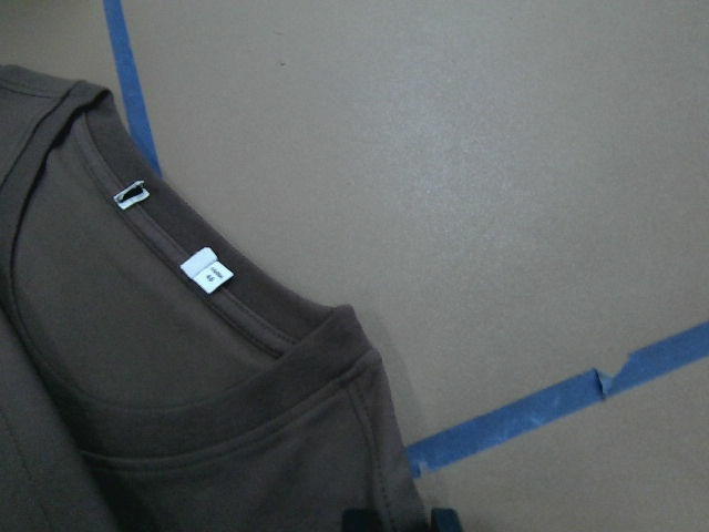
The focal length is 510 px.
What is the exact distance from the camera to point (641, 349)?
0.169m

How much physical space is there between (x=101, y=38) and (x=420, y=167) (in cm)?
19.6

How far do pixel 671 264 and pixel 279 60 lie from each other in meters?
0.193

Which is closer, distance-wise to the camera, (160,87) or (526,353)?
(526,353)

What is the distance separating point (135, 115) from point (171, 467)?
0.166m

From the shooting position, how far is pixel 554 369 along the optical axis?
17.1 centimetres

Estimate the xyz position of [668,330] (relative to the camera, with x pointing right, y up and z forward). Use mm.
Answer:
(104, -22, 171)

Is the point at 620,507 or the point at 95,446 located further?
the point at 95,446

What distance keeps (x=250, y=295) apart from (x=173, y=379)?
41 mm

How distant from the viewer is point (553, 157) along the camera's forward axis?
20.6 cm

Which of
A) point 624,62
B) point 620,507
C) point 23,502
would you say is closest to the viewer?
point 620,507

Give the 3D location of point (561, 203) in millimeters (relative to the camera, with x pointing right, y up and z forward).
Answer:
(79, 23, 196)

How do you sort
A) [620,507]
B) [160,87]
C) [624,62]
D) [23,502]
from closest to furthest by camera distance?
[620,507], [23,502], [624,62], [160,87]

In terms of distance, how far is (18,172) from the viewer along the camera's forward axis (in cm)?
24.5

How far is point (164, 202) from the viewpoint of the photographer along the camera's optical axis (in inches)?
8.77

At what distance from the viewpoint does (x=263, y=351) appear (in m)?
0.187

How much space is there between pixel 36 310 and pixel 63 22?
178mm

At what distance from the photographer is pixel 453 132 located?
0.715ft

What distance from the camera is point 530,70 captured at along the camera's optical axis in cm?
22.6

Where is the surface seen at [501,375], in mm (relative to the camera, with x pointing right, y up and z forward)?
(49, -37, 173)

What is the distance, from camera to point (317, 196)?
214 millimetres

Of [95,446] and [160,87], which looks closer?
[95,446]

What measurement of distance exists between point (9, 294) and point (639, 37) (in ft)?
0.962
